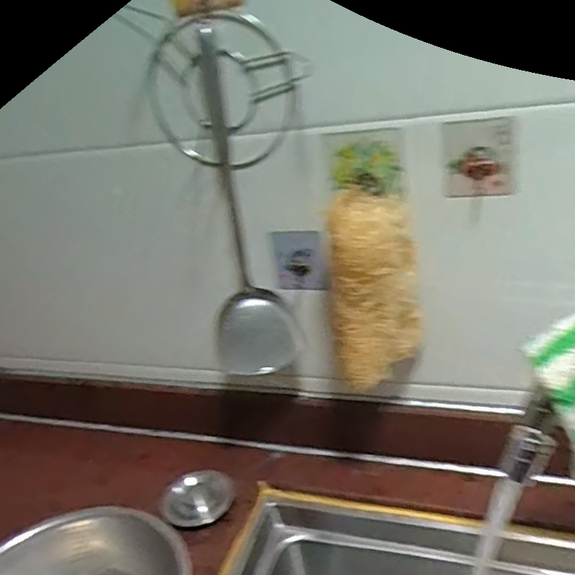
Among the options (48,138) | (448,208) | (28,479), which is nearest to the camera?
(48,138)

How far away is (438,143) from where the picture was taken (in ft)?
1.678

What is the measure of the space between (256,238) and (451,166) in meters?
0.218

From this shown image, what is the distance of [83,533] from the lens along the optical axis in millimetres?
596

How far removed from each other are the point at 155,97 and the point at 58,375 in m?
0.682

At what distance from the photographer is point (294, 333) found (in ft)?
2.188

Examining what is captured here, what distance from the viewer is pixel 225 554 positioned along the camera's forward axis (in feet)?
2.061

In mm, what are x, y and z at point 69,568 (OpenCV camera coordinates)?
(-233, 301, 587)

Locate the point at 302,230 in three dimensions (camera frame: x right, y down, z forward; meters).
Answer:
(0.016, -0.063, 0.597)

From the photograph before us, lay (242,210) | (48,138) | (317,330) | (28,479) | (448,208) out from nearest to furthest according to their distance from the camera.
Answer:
(48,138)
(448,208)
(242,210)
(317,330)
(28,479)

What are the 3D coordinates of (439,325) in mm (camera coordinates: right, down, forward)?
(172, 43, 621)

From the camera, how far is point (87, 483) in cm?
79.6

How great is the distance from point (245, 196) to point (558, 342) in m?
0.346

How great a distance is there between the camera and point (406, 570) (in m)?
0.736

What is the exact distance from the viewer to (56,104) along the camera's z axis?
44.3 centimetres

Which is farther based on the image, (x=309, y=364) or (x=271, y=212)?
(x=309, y=364)

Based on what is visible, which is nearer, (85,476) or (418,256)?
(418,256)

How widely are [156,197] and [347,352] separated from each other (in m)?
0.266

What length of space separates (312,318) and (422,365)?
0.451 ft

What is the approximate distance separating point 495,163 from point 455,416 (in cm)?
29.0

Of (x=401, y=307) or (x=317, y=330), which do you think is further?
(x=317, y=330)

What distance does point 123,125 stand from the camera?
1.857 feet

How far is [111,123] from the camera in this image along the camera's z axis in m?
0.543
